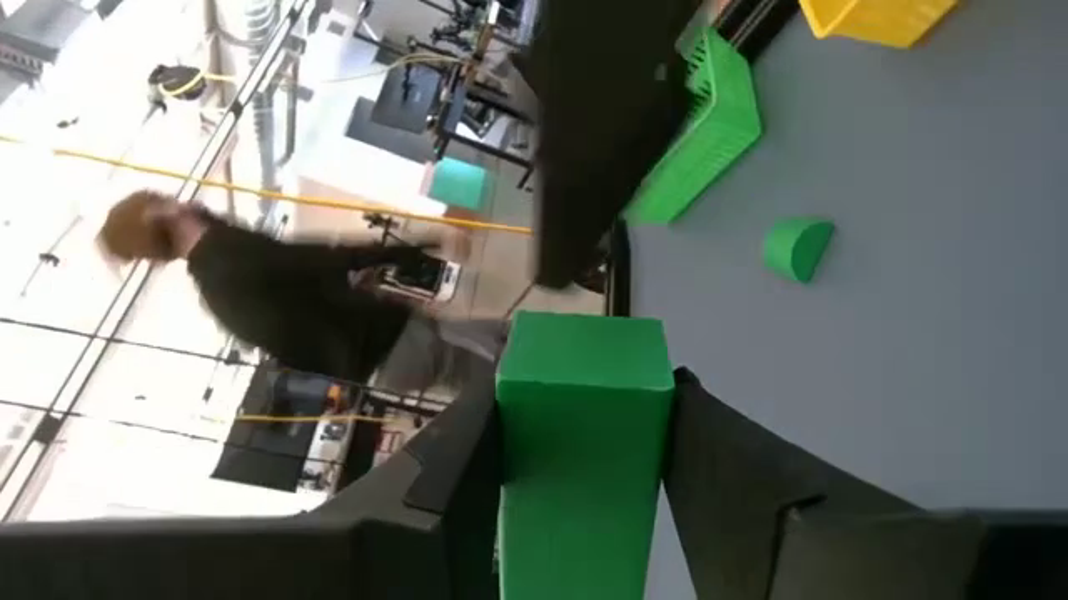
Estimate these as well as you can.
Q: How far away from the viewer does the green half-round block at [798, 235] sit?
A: Depth: 309 millimeters.
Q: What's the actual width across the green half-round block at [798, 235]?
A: Something like 32 millimeters.
